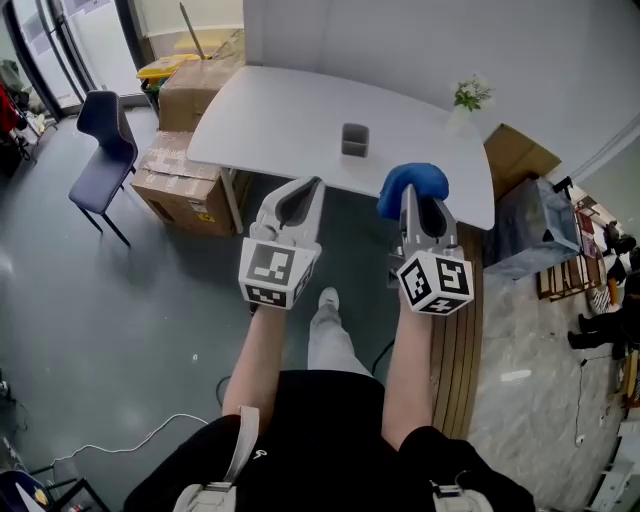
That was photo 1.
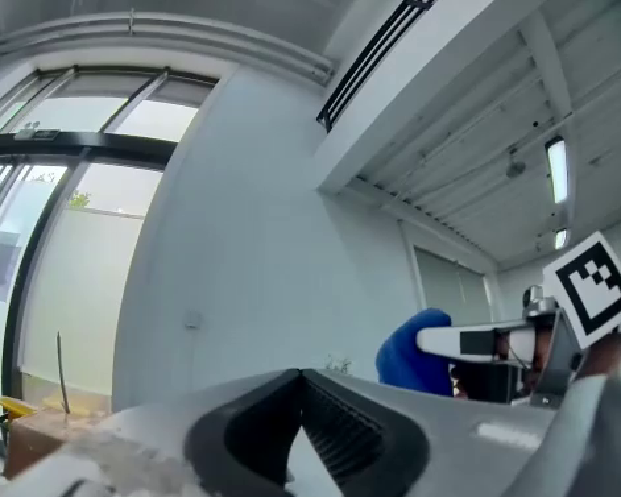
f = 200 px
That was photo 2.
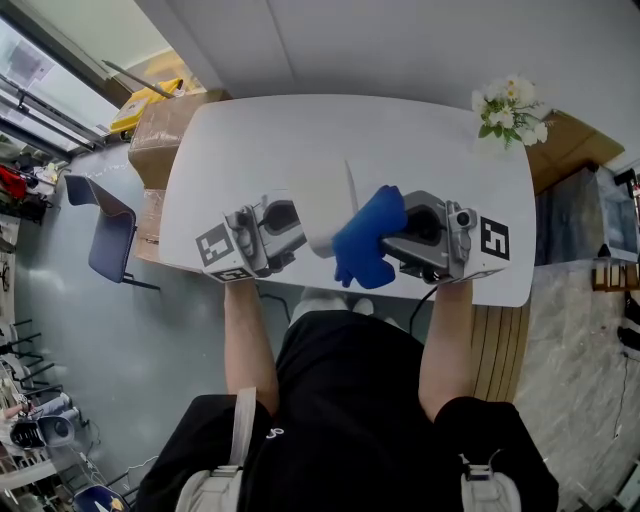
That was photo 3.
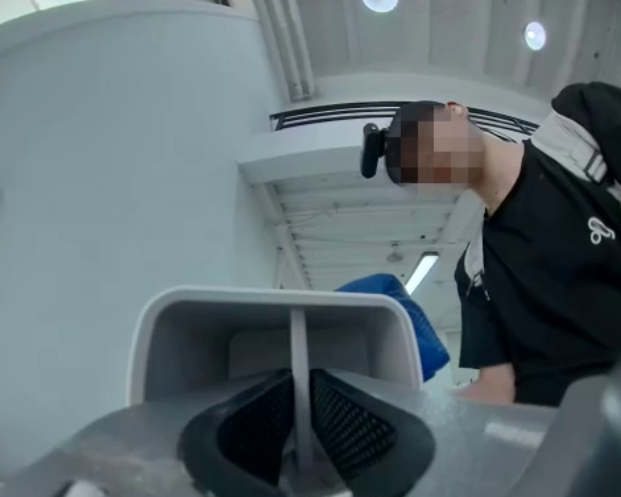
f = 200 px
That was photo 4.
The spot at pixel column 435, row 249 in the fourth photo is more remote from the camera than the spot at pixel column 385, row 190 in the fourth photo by 463 millimetres.
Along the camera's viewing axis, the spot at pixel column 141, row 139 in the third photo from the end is 1313 millimetres out.
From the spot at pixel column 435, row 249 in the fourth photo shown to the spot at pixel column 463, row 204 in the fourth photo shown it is 668 millimetres.
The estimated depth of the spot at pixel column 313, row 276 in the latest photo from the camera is 3023 millimetres.
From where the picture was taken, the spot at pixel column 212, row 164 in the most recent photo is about 1020 millimetres away.
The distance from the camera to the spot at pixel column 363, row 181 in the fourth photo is 1716 millimetres.
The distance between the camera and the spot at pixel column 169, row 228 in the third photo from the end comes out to 962 millimetres.
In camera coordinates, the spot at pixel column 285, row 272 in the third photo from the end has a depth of 1199 millimetres.
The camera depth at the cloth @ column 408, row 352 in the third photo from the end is 193 millimetres.
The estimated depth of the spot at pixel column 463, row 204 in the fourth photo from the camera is 1748 millimetres.
